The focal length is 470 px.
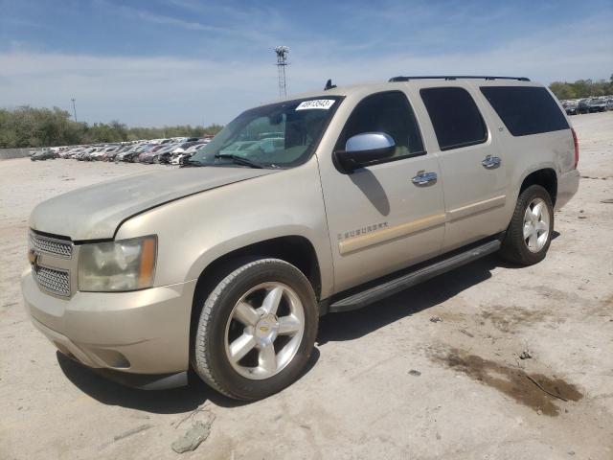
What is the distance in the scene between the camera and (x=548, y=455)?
2.16 meters

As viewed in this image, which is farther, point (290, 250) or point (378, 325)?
point (378, 325)

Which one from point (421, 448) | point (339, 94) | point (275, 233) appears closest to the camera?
point (421, 448)

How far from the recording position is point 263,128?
3.59 m

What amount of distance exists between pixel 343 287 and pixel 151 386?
52.8 inches

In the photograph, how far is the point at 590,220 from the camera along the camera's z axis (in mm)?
6395

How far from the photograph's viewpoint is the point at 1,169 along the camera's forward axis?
41.3m

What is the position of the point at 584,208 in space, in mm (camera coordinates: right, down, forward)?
(4231, -328, 7156)

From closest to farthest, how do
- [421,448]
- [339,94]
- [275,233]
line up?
[421,448] → [275,233] → [339,94]

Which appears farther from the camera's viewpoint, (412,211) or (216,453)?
(412,211)

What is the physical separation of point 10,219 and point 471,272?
383 inches

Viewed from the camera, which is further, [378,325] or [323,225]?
[378,325]

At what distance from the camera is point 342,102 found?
128 inches

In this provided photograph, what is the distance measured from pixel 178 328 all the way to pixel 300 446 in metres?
0.84

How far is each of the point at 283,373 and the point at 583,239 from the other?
14.7ft

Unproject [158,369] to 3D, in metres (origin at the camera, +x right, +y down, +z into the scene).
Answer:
(-0.76, 0.72, 2.43)

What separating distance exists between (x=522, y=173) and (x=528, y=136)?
411mm

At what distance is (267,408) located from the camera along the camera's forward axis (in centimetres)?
267

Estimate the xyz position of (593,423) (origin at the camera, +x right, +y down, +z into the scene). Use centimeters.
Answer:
(144, 97, 237)

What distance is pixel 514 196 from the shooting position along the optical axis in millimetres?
4324

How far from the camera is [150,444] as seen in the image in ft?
7.97

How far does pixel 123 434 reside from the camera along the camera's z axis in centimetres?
252

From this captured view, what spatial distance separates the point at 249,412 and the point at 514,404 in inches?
57.4
